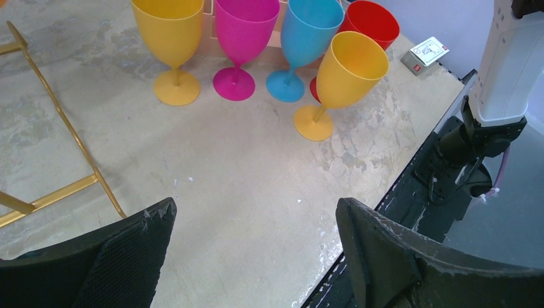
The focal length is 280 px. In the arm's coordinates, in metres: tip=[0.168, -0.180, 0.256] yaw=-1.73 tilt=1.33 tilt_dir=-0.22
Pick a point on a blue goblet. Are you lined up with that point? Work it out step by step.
Blue goblet: at (314, 16)
Where the gripper would land if it went straight down: (227, 262)
Offset right in the image ≈ 0.095 m
Offset up in the image ≈ 0.341 m
Image right, in the arm's axes = (cos(yaw), sin(yaw)) = (cos(-1.73), sin(-1.73)) = (-0.159, -0.987)
Image up, in the arm's axes = (-sin(yaw), cos(yaw)) = (0.987, -0.159)
Move = offset right * image right + offset up * image up = 0.095 * (-0.159, -0.987) + 0.341 * (0.987, -0.159) = (0.321, -0.148) m
New position = tip + move = (0.168, -0.180) + (0.321, -0.148) = (0.489, -0.328) m
Length of the move = sqrt(0.321^2 + (-0.148)^2) = 0.353 m
Lined up (within 0.02 m)? 0.353 >= 0.02, so no
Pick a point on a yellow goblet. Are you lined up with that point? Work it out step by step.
Yellow goblet: at (359, 56)
Where the gripper would land if it went straight down: (227, 262)
Offset right in the image ≈ 0.154 m
Offset up in the image ≈ 0.261 m
Image right, in the arm's axes = (cos(yaw), sin(yaw)) = (cos(-1.73), sin(-1.73)) = (-0.159, -0.987)
Image up, in the arm's axes = (-sin(yaw), cos(yaw)) = (0.987, -0.159)
Move = offset right * image right + offset up * image up = 0.154 * (-0.159, -0.987) + 0.261 * (0.987, -0.159) = (0.233, -0.193) m
New position = tip + move = (0.168, -0.180) + (0.233, -0.193) = (0.401, -0.373) m
Length of the move = sqrt(0.233^2 + (-0.193)^2) = 0.303 m
Lined up (within 0.02 m)? 0.303 >= 0.02, so no
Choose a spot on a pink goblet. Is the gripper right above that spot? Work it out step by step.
Pink goblet: at (235, 22)
Where the gripper would land if it went straight down: (227, 262)
Offset right in the image ≈ -0.023 m (measured in the arm's xy plane; from this camera angle, the point appears right of the landing spot)
Offset up in the image ≈ 0.253 m
Image right, in the arm's axes = (cos(yaw), sin(yaw)) = (cos(-1.73), sin(-1.73)) = (-0.159, -0.987)
Image up, in the arm's axes = (-sin(yaw), cos(yaw)) = (0.987, -0.159)
Move = offset right * image right + offset up * image up = -0.023 * (-0.159, -0.987) + 0.253 * (0.987, -0.159) = (0.253, -0.018) m
New position = tip + move = (0.168, -0.180) + (0.253, -0.018) = (0.421, -0.198) m
Length of the move = sqrt(0.253^2 + (-0.018)^2) = 0.254 m
Lined up (within 0.02 m)? 0.254 >= 0.02, so no
